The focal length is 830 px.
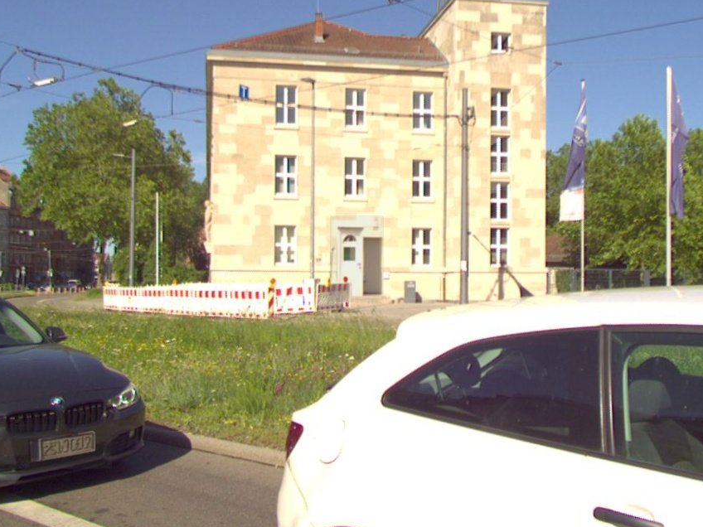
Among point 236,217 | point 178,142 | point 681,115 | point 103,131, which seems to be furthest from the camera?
point 178,142

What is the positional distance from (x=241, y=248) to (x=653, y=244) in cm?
3564

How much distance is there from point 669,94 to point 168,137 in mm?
51717

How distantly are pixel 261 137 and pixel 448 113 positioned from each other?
9773 millimetres

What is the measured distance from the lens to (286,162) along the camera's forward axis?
140 ft

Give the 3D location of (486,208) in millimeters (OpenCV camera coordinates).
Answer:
(6878, -2763, 42442)

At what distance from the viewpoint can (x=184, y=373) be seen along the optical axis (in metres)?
9.47

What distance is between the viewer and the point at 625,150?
222ft

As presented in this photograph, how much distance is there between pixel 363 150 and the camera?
42.9 metres

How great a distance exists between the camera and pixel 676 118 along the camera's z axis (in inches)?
901

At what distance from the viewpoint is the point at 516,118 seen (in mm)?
42859

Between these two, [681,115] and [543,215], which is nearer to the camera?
[681,115]

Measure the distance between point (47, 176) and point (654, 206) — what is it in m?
46.1

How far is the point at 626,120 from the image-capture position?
69.3 m

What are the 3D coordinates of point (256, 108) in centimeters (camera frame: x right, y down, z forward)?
(-482, -761, 4193)

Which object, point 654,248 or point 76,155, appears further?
point 76,155

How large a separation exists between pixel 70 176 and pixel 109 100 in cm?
790

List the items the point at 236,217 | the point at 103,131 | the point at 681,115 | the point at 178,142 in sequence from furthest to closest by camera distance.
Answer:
the point at 178,142 → the point at 103,131 → the point at 236,217 → the point at 681,115

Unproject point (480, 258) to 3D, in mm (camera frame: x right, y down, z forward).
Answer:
(6588, -281, 42372)

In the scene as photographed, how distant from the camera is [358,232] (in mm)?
43122

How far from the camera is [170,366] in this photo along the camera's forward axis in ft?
34.3

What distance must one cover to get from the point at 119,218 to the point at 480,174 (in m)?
32.4
